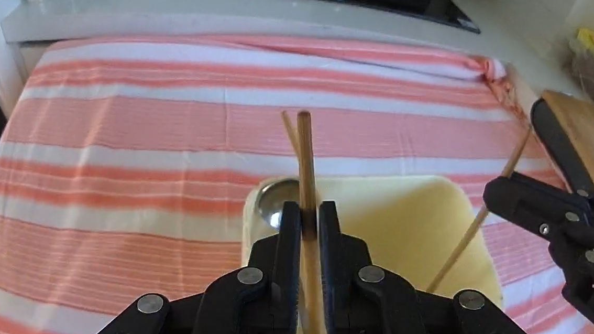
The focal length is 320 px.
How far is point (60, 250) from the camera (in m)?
0.23
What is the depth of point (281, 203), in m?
0.19
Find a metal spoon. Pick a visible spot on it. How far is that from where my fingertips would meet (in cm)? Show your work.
Where the fingertips would meet: pixel (305, 213), depth ≈ 13.1 cm
Metal spoon: pixel (277, 192), depth ≈ 19.2 cm
Ahead = object depth − fingertip depth = 19.2 − 13.1 = 6.1 cm
Right of the fingertips ≈ -1.6 cm
Down from the fingertips ≈ 0.4 cm
Straight-line distance = √(ahead² + right² + down²) = √(6.1² + (-1.6)² + 0.4²) = 6.3 cm
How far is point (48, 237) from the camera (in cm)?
23.5
